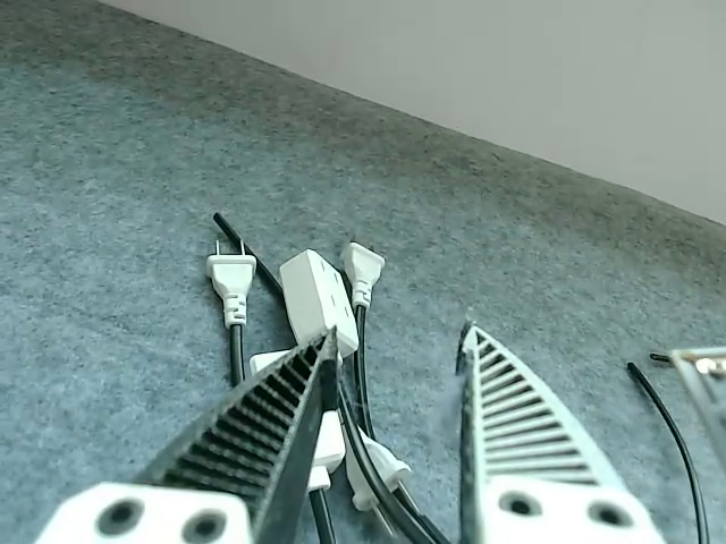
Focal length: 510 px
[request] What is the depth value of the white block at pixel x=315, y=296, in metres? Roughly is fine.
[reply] 0.22 metres.
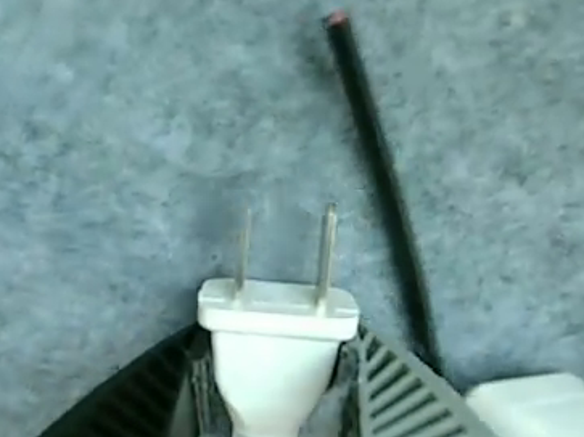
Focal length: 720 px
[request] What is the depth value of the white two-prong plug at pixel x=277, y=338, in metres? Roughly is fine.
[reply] 0.11 metres.
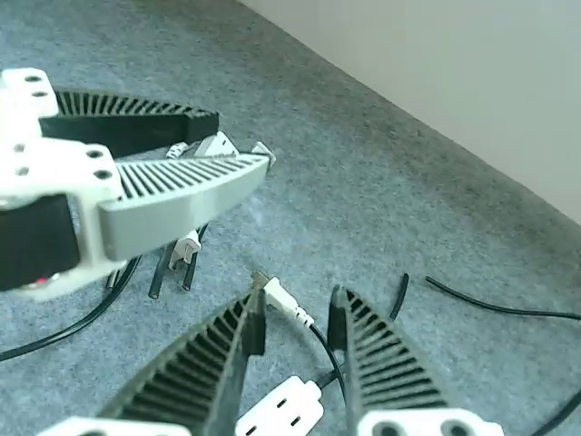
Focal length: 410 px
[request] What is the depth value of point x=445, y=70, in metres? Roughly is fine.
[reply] 0.44 metres.
